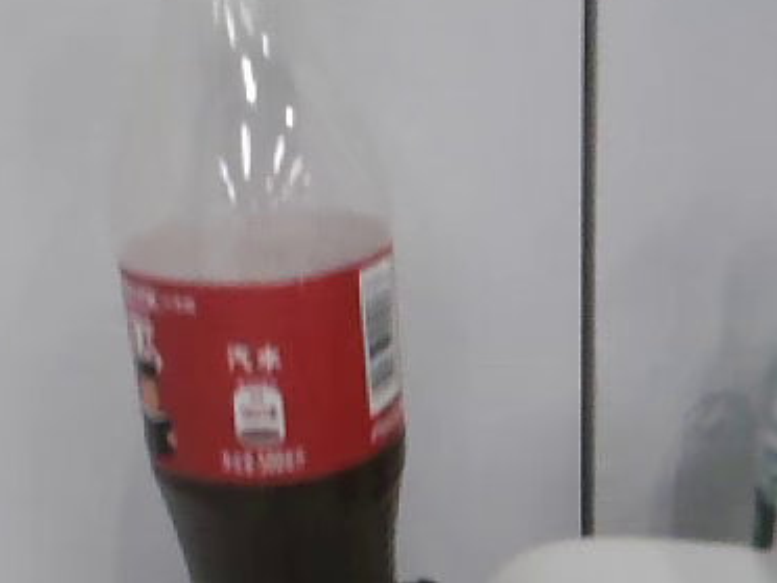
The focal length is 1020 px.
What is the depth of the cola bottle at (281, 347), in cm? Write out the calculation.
Physical size: about 5.8 cm
Endpoints: (133, 367), (396, 332)
Size in pixels = sqrt((396 - 133)^2 + (367 - 332)^2) = 265 px
Depth = focal length * physical size / size in pixels = 1020 * 5.8 / 265 = 22.3 cm
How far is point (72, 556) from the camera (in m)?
0.325
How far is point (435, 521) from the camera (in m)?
0.337
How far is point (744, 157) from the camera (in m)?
0.305
